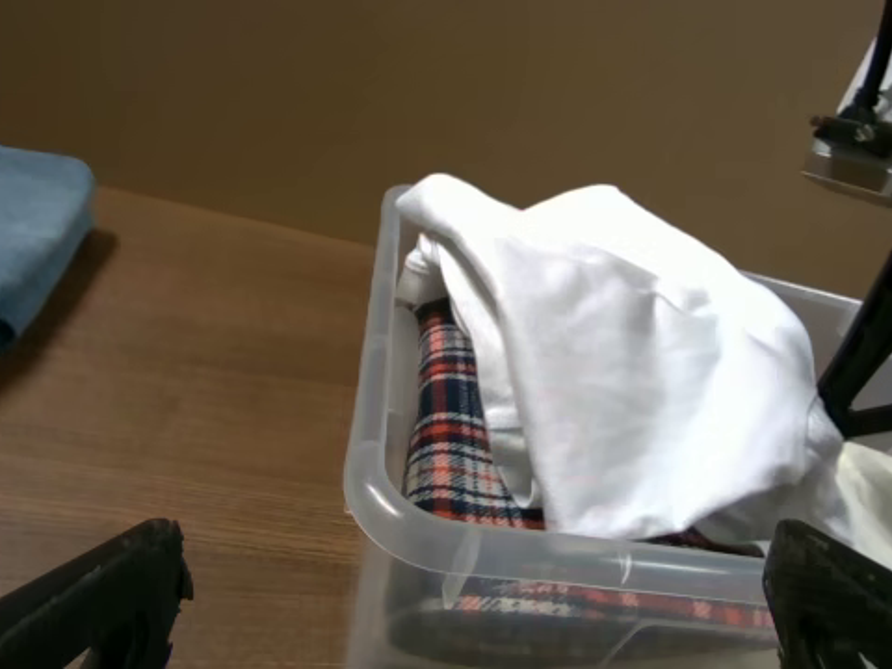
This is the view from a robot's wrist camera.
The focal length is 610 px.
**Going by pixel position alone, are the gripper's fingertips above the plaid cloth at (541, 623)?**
Yes.

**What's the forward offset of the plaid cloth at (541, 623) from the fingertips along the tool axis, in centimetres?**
Around 5.0 cm forward.

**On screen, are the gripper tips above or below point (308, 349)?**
The gripper tips appear below point (308, 349) in the image.

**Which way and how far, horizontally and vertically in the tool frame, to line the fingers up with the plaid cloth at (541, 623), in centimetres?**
You'd move 1.9 cm to the right and 8.0 cm down.

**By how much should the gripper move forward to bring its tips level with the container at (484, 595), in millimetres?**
44 mm.

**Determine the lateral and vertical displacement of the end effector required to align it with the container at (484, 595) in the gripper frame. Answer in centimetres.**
The sideways and vertical offset from the gripper's axis to the container at (484, 595) is 0.2 cm to the right and 6.2 cm down.

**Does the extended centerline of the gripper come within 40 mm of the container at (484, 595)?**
No.

